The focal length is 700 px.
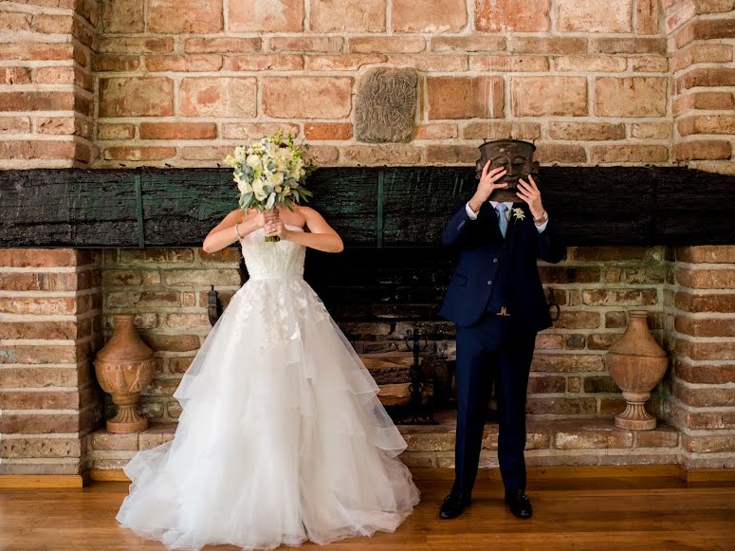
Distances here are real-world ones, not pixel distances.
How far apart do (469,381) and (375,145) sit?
1.48 meters

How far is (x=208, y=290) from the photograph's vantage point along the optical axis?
158 inches

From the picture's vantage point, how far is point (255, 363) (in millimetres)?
3082

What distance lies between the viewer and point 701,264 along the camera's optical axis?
3676 mm

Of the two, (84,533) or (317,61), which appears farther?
(317,61)

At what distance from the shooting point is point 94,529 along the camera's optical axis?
315 centimetres

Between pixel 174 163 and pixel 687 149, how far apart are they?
2825 millimetres

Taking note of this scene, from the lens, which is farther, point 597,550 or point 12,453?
point 12,453

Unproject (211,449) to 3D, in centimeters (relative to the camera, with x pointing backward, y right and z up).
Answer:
(-300, -67, -74)

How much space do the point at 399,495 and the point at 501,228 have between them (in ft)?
4.44

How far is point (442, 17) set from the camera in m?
3.89

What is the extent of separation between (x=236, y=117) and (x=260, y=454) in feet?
6.28

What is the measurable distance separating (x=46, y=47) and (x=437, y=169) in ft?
7.00

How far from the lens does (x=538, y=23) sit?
153 inches

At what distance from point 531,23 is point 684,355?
79.8 inches

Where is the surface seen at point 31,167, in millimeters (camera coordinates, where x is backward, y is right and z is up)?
(-3717, -1774, 572)

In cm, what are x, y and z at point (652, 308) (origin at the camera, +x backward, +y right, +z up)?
(-404, 167, -19)

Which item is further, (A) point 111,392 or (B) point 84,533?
(A) point 111,392

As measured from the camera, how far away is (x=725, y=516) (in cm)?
321

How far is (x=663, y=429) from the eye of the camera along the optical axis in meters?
3.83

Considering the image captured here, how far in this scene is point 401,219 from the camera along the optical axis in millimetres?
3669
